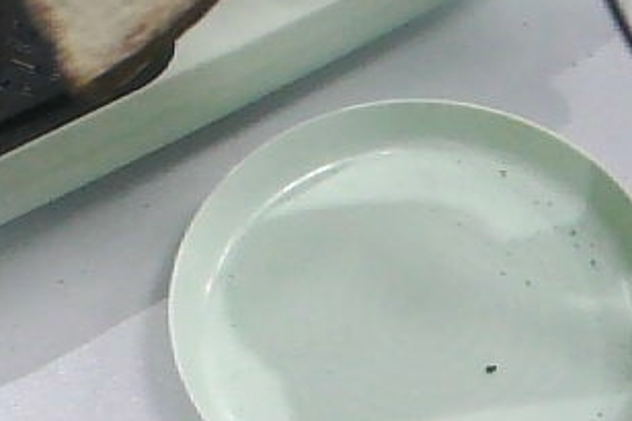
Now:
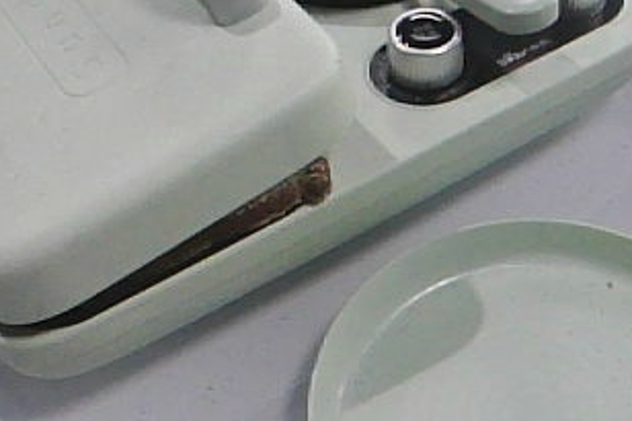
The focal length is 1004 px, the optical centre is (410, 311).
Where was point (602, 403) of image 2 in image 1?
[489, 299]
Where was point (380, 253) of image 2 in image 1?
[255, 136]
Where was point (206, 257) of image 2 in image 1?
[46, 133]
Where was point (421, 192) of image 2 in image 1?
[298, 66]
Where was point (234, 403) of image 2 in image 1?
[88, 299]
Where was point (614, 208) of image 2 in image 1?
[510, 90]
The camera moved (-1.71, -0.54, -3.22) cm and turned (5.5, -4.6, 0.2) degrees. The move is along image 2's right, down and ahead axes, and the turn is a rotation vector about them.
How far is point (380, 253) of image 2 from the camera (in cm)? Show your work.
In image 1: (255, 136)
Lens distortion: small
Corrected for the turn = (255, 136) rotated by (-5.5, 4.6, -0.2) degrees = (338, 236)
Disparity in x = 338 − 380 = -42 px
Pixels from centre = 338 − 410 = -72 px
Depth = (focal length × move right − pixels from centre × move ahead) / disparity = (1004 × (-1.71) − (-72) × (-3.22)) / (-42) = (-1716.84 − 231.84) / (-42) = -1948.68 / (-42) = 46.4 cm
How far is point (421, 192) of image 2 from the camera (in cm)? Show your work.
In image 1: (298, 66)
Lens distortion: small
Corrected for the turn = (298, 66) rotated by (-5.5, 4.6, -0.2) degrees = (380, 167)
Disparity in x = 380 − 421 = -41 px
Pixels from centre = 380 − 410 = -30 px
Depth = (focal length × move right − pixels from centre × move ahead) / disparity = (1004 × (-1.71) − (-30) × (-3.22)) / (-41) = (-1716.84 − 96.6) / (-41) = -1813.44 / (-41) = 44.2 cm
